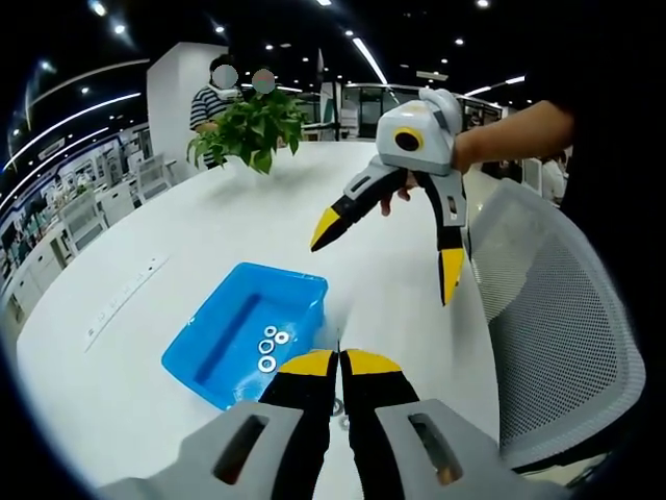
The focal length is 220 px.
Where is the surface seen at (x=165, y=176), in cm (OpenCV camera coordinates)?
(-217.6, -94.8, 203.4)

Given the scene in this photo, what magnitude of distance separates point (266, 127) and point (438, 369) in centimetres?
65.3

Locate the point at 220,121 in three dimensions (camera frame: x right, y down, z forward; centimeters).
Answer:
(-36.7, -40.5, 52.6)

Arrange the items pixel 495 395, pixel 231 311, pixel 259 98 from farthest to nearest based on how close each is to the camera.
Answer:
pixel 259 98
pixel 231 311
pixel 495 395

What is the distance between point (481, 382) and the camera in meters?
0.169

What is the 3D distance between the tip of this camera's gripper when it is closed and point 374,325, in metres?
0.143

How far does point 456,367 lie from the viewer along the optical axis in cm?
19.1

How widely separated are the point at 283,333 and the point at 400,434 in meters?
0.213

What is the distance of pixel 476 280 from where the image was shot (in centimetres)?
30.2

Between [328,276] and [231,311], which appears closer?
[231,311]

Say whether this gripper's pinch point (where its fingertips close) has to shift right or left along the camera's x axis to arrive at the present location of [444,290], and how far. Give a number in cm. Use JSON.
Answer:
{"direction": "right", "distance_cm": 8.7}

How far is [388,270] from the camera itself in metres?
0.332

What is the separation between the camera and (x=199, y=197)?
66.3 centimetres

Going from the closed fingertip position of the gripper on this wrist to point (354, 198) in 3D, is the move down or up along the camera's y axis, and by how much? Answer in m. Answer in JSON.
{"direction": "up", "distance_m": 0.115}

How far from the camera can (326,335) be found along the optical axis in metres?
0.239

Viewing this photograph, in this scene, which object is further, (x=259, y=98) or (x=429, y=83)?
(x=429, y=83)

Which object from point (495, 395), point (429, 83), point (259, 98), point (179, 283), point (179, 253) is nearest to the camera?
point (495, 395)

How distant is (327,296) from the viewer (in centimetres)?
29.0

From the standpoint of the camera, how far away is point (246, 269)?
0.859ft

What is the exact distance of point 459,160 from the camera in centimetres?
21.4

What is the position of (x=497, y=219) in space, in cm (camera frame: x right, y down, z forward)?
(30.5, -6.1, 33.6)

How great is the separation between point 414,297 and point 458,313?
0.217 feet

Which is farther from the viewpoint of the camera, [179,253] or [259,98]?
[259,98]

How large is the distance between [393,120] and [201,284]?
1.139ft

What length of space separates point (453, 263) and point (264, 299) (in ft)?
0.758

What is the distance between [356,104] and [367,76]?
39.41 inches

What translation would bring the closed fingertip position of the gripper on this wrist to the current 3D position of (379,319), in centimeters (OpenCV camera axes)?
(4.7, 2.4, 14.1)
